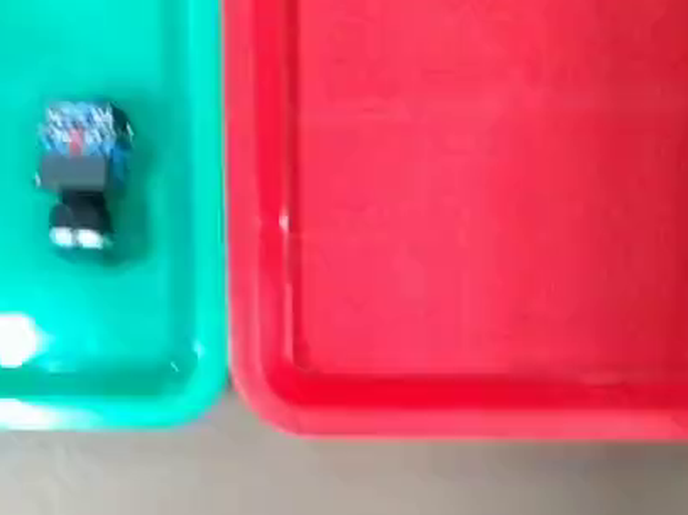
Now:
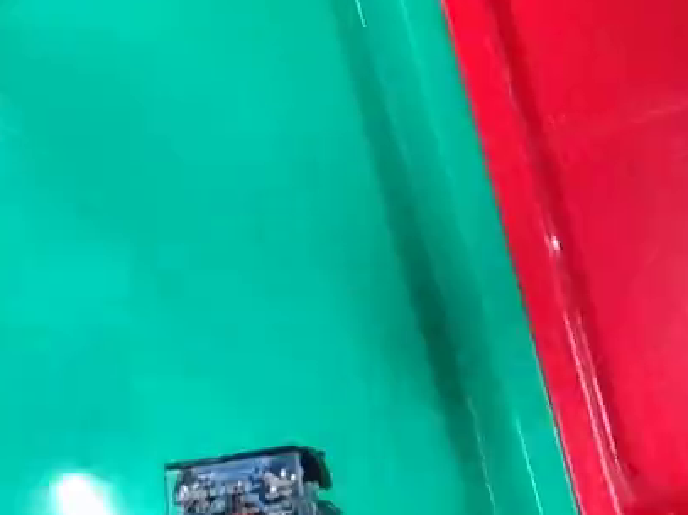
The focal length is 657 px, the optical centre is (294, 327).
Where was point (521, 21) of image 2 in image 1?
out of view
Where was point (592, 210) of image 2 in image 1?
[323, 137]
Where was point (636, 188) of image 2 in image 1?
[362, 127]
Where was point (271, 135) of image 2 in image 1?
[84, 11]
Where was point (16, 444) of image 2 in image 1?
out of view
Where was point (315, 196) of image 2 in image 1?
[109, 72]
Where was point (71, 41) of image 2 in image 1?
out of view
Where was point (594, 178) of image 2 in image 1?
[331, 111]
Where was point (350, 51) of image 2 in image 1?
out of view
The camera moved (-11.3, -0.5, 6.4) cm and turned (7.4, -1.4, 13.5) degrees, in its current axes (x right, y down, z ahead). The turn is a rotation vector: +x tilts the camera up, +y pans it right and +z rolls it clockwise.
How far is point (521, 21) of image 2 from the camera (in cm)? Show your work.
Same point in image 1: out of view, so can't triangulate
Depth by eye ≈ 26.0 cm
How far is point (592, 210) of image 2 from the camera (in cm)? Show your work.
Same point in image 1: (323, 137)
Lens distortion: small
With the camera's turn undone = (323, 137) rotated by (-7.4, 1.4, -13.5) degrees = (304, 222)
Disparity in x = 304 - 592 = -288 px
Pixels from centre = 304 - 294 = 10 px
Depth = (focal length · move right - pixels from centre · move ahead) / disparity = (657 · (-11.3) - 10 · 6.4) / (-288) = (-7424.1 - 64) / (-288) = -7488.1 / (-288) = 26.0 cm
